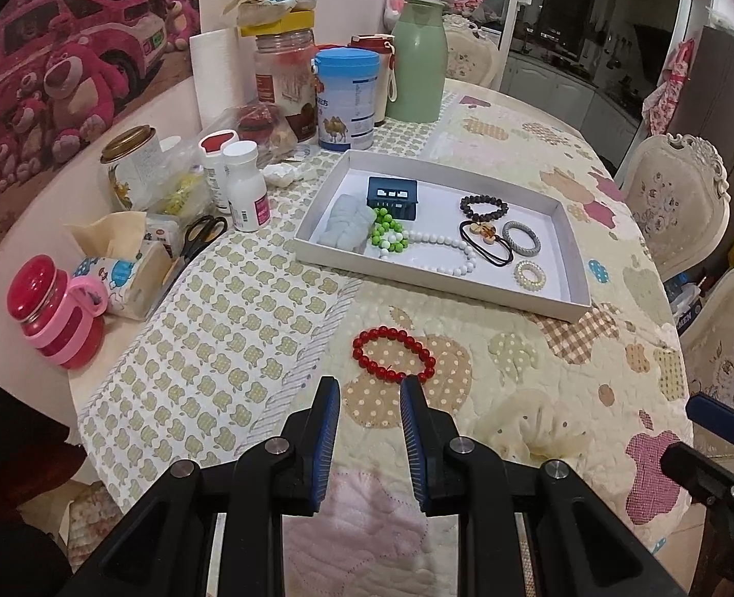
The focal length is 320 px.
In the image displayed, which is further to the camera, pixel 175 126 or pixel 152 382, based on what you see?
pixel 175 126

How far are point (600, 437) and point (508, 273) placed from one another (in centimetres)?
21.8

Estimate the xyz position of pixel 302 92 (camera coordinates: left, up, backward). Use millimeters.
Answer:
(112, 356, -453)

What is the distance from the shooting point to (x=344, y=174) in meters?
0.443

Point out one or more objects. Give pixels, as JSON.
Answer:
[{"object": "red round-bead bracelet", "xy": [394, 354]}]

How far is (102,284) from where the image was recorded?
25.0 cm

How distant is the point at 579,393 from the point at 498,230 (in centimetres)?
23.3

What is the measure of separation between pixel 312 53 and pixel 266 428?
552 millimetres

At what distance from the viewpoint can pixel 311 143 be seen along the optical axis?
51.5 centimetres

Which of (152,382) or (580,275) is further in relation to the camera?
(580,275)

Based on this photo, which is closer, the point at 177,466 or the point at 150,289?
the point at 177,466

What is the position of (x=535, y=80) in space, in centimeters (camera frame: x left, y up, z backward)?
(-171.0, 224.3, -231.7)

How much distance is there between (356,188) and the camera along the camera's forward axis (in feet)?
1.408

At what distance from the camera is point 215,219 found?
0.379 meters

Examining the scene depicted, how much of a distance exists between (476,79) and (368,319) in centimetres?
158.4

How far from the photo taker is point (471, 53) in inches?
45.49

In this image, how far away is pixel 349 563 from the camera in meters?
0.177

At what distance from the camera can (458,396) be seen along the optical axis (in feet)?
0.861
